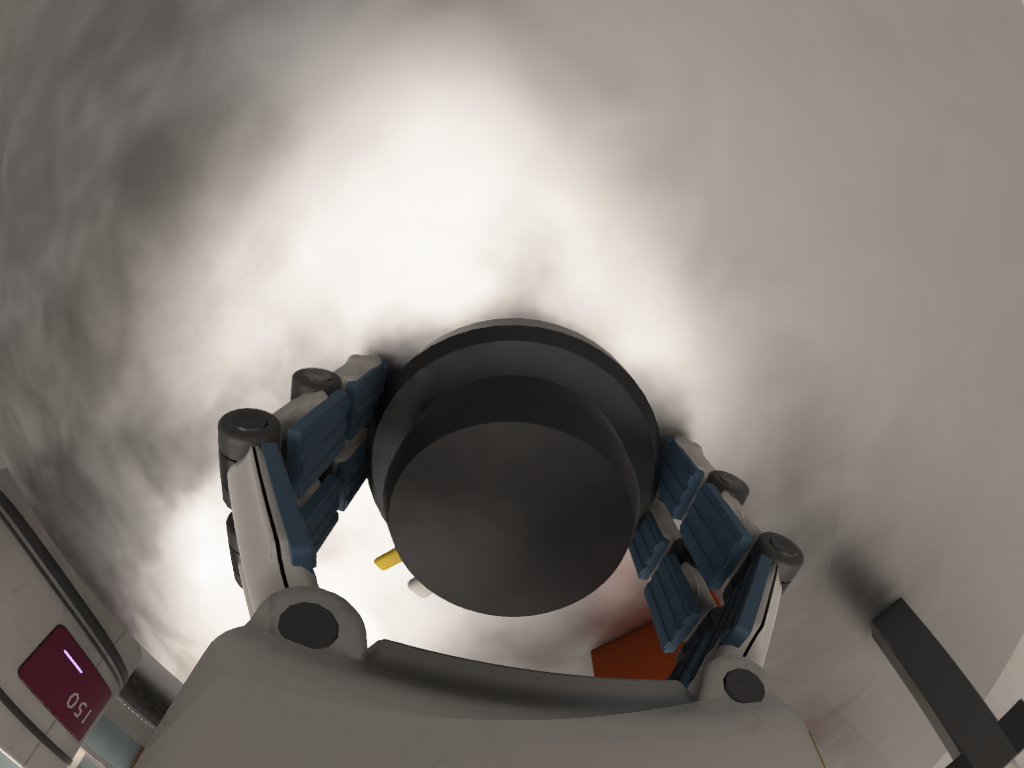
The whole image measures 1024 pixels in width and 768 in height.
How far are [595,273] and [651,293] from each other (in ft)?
0.067

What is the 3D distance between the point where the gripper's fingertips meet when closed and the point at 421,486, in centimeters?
4.7

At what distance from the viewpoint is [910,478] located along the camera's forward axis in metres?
0.159

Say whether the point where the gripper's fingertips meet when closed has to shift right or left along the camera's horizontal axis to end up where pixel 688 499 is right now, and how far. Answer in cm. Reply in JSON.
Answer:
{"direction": "right", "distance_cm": 5.6}

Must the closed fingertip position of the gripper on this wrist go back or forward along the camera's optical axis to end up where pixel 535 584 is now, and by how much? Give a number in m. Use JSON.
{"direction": "back", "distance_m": 0.034}

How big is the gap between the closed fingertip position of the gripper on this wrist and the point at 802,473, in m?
0.129

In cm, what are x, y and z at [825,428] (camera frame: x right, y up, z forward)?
(13.6, -1.9, 15.0)

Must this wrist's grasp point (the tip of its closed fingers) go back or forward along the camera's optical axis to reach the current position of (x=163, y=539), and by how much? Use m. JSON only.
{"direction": "forward", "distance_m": 0.035}

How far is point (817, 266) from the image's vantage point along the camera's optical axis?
5.15 inches

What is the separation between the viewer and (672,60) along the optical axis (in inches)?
4.38

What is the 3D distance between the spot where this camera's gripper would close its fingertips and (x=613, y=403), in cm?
4.2

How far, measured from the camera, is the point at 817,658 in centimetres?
20.3

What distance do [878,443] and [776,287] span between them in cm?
10.4

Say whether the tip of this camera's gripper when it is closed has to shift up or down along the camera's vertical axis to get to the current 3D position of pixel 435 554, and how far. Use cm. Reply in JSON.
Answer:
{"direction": "down", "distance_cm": 1.8}

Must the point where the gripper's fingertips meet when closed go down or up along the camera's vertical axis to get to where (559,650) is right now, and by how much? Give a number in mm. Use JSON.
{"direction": "down", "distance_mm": 107}

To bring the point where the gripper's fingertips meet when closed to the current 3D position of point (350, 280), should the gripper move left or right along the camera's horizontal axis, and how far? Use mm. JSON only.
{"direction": "left", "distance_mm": 57}

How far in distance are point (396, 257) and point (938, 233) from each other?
24.2 centimetres

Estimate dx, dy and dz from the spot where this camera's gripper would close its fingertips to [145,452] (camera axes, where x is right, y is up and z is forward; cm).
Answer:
(-19.1, -0.6, 1.7)

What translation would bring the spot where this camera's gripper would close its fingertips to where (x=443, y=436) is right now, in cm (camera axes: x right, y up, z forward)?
(-1.8, 1.6, -4.2)

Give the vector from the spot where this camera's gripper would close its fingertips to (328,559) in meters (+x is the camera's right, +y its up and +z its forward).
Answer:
(-0.086, -0.052, 0.029)
